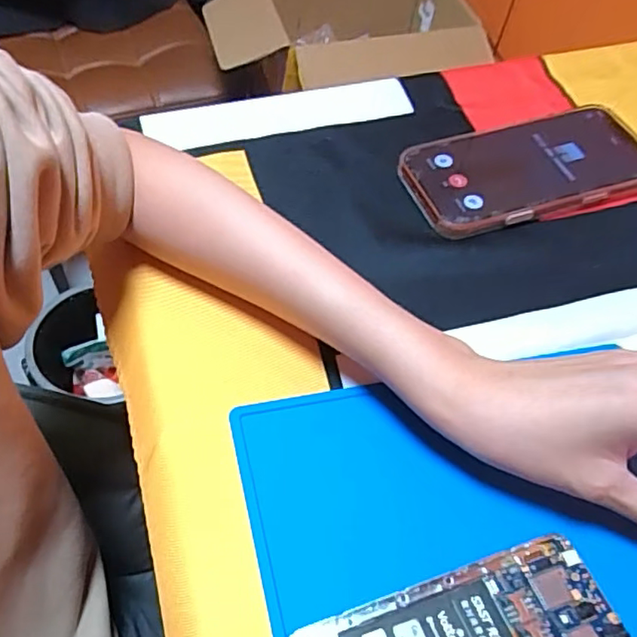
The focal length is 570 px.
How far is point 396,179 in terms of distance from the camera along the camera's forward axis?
16.95 inches

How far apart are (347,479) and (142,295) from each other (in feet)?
0.551

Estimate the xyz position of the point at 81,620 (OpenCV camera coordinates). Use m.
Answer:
(-0.170, 0.218, 0.364)

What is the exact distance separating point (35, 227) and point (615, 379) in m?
0.260

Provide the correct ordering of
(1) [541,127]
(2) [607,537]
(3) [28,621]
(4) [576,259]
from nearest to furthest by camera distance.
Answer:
1. (2) [607,537]
2. (3) [28,621]
3. (4) [576,259]
4. (1) [541,127]

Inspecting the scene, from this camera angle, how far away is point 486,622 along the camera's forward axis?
9.71 inches

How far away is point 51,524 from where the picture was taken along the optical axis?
13.13 inches

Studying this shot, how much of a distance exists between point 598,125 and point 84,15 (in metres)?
1.040

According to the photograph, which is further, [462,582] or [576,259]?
[576,259]

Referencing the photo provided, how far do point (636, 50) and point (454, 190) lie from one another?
10.04 inches

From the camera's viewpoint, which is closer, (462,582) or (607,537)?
(462,582)

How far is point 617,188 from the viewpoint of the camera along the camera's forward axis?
0.430m

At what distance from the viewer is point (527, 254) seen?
399 millimetres

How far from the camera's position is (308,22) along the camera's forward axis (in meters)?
1.098

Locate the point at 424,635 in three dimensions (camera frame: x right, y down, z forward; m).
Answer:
(0.046, 0.141, 0.239)

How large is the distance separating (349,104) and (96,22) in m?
0.897

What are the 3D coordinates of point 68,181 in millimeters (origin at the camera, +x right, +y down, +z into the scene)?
(-120, -63, 275)

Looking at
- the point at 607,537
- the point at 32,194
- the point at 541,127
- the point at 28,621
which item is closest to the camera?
the point at 32,194

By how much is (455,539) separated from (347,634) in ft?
0.235

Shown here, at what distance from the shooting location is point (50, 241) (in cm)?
26.8

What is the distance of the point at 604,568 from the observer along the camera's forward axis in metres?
0.273

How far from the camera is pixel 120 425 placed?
47.6 cm
